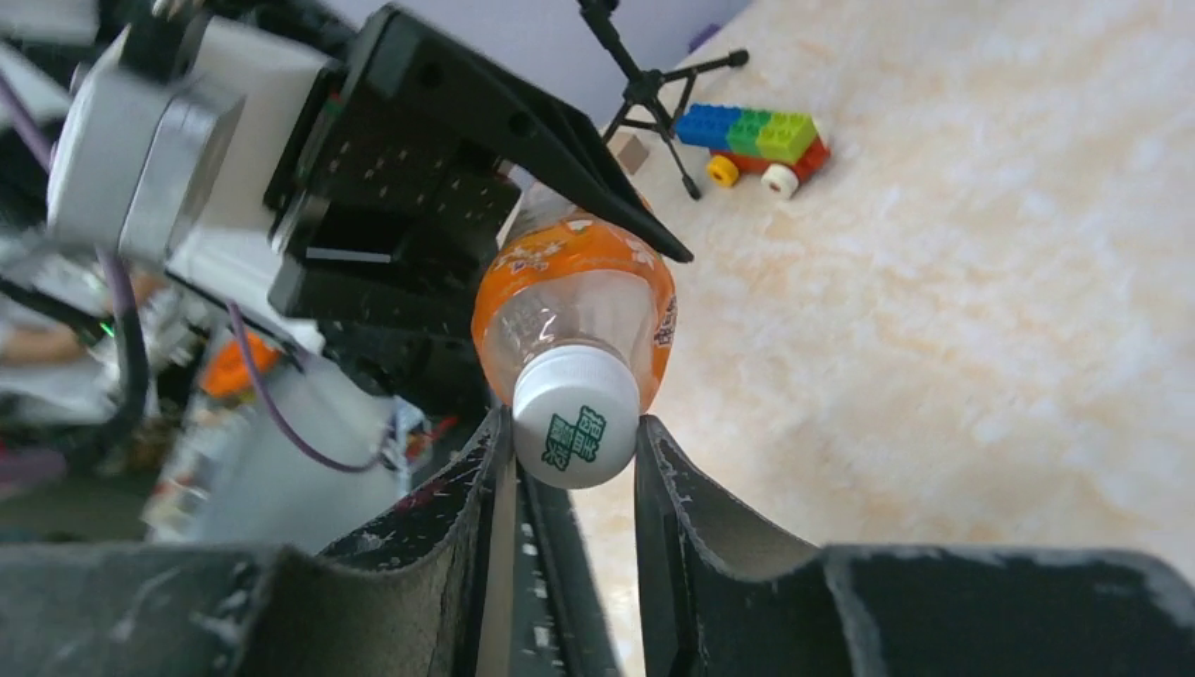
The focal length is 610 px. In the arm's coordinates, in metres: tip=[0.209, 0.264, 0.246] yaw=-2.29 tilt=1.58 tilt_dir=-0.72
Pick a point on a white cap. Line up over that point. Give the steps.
White cap: at (574, 408)
Spot straight below the gripper: (581, 426)
Offset right in the image ≈ 0.007 m
Offset up in the image ≈ -0.005 m, ignoring height (the point only appears above the landing spot because of the viewpoint)
Image right, in the arm's axes = (cos(yaw), sin(yaw)) = (cos(-2.29), sin(-2.29)) = (-0.659, -0.752)
Image up, in the arm's axes = (-sin(yaw), cos(yaw)) = (0.752, -0.659)
Move = offset right × image right + offset up × image up = 0.007 × (-0.659, -0.752) + (-0.005) × (0.752, -0.659) = (-0.008, -0.002) m
Target = tip + move = (0.209, 0.264) + (-0.008, -0.002) = (0.201, 0.262) m
Length of the move = √((-0.008)² + (-0.002)²) = 0.008 m
Lined up already (within 0.02 m)? 0.008 < 0.02, so yes
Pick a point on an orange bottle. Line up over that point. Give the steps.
Orange bottle: at (574, 313)
Spot straight below the gripper: (581, 426)
Offset right in the image ≈ 0.002 m
Offset up in the image ≈ 0.031 m
Image right, in the arm's axes = (cos(yaw), sin(yaw)) = (cos(-2.29), sin(-2.29)) = (-0.659, -0.752)
Image up, in the arm's axes = (-sin(yaw), cos(yaw)) = (0.752, -0.659)
Move = offset right × image right + offset up × image up = 0.002 × (-0.659, -0.752) + 0.031 × (0.752, -0.659) = (0.022, -0.022) m
Target = tip + move = (0.209, 0.264) + (0.022, -0.022) = (0.231, 0.242) m
Length of the move = √(0.022² + (-0.022)²) = 0.031 m
Lined up already (within 0.02 m)? 0.031 ≥ 0.02, so no
